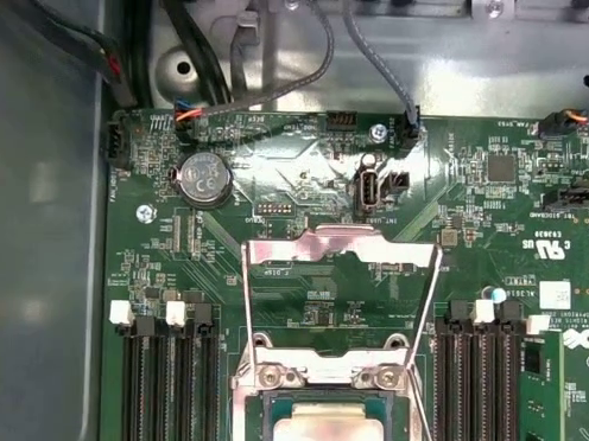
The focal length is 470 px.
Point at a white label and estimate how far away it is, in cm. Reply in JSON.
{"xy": [553, 292], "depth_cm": 19.4}
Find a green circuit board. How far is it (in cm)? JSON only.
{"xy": [485, 179], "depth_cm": 19.6}
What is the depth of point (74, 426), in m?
0.171
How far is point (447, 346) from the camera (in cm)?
18.9
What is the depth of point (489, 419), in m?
0.186
